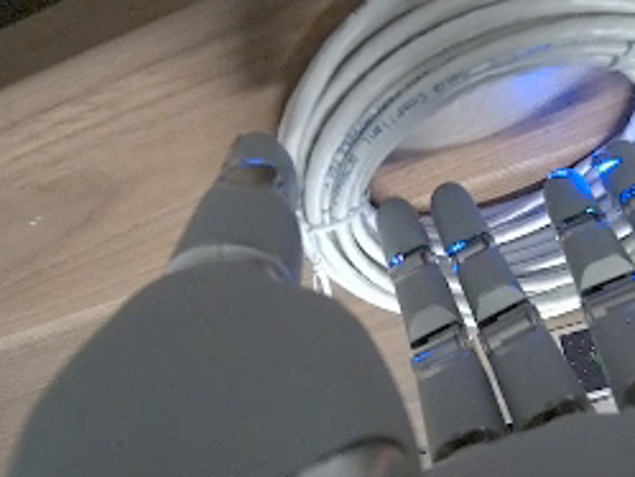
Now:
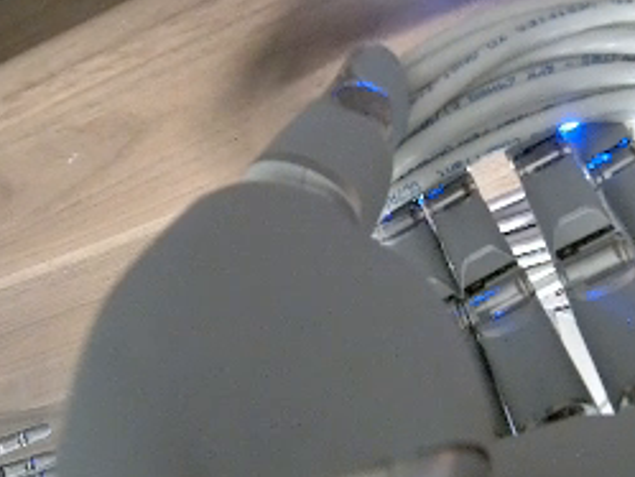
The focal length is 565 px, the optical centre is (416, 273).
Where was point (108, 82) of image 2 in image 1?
[77, 136]
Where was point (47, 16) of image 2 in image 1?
[14, 61]
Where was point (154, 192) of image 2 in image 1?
[126, 263]
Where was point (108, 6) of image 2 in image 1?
[79, 50]
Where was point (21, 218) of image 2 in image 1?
out of view
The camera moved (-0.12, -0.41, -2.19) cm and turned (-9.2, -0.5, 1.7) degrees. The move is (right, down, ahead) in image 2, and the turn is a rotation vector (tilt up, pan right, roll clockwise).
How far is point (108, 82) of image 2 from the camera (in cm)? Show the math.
In image 1: (77, 136)
Lens distortion: small, but non-square pixels can throw off triangulation
Depth ≈ 18.2 cm
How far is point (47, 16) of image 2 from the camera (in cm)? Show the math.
In image 1: (14, 61)
Lens distortion: small, but non-square pixels can throw off triangulation
Depth ≈ 16.5 cm
